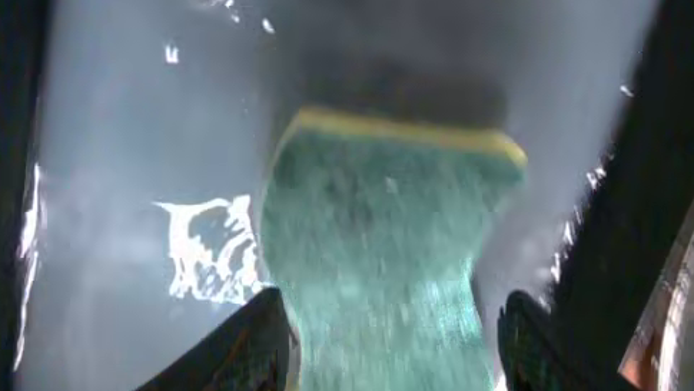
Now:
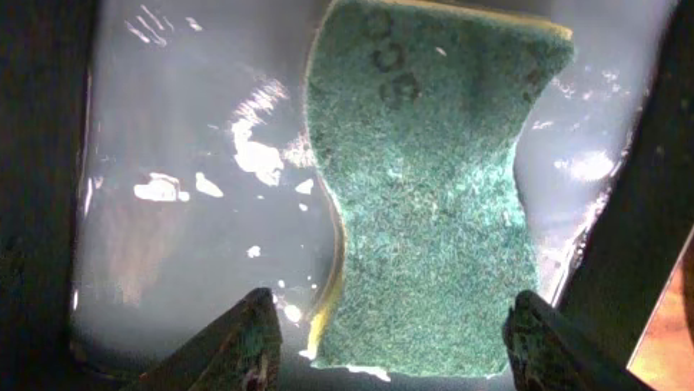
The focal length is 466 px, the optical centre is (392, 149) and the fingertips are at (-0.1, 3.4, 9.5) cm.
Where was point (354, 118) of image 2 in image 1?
[307, 241]
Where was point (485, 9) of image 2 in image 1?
[438, 128]
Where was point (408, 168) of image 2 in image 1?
[362, 289]
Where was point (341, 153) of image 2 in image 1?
[295, 275]
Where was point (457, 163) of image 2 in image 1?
[411, 282]
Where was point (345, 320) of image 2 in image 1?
out of view
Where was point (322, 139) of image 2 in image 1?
[276, 258]
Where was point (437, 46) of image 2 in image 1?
[390, 176]
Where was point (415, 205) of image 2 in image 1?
[370, 324]
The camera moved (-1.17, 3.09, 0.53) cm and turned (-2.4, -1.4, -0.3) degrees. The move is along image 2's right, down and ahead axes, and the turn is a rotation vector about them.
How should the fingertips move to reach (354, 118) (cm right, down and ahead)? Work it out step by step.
In image 1: (307, 241)
Lens distortion: small
Without the rotation = (307, 241) rotated by (2.4, 1.4, 0.3) degrees = (319, 220)
Shift in y = 220 - 118 = 102 px
Pixels from centre = 220 - 149 = 71 px
Depth = (focal length * move down - pixels from centre * move ahead) / shift = (466 * 3.09 - 71 * 0.53) / 102 = (1439.94 - 37.63) / 102 = 1402.31 / 102 = 13.7 cm
Right of the camera = (x - centre x) * depth / focal length = (354 - 392) * 13.7 / 466 = -1.1 cm
Down from the camera = (y - centre y) * depth / focal length = (118 - 149) * 13.7 / 466 = -0.9 cm
Offset = (right, down, depth) - fingertips = (-1.1, -0.9, 13.7) - (-0.1, 3.4, 9.5) = (-1.0, -4.3, 4.2) cm
Between the fingers? no
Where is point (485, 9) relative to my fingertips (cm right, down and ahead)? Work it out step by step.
In image 1: (438, 128)
Lens distortion: small
Without the rotation = (438, 128) rotated by (2.4, 1.4, 0.3) degrees = (450, 109)
Shift in y = 109 - 9 = 100 px
Pixels from centre = 109 - 149 = -40 px
Depth = (focal length * move down - pixels from centre * move ahead) / shift = (466 * 3.09 - (-40) * 0.53) / 100 = (1439.94 - (-21.2)) / 100 = 1461.14 / 100 = 14.6 cm
Right of the camera = (x - centre x) * depth / focal length = (485 - 392) * 14.6 / 466 = 2.9 cm
Down from the camera = (y - centre y) * depth / focal length = (9 - 149) * 14.6 / 466 = -4.4 cm
Offset = (right, down, depth) - fingertips = (2.9, -4.4, 14.6) - (-0.1, 3.4, 9.5) = (3.0, -7.8, 5.1) cm
Between the fingers? no
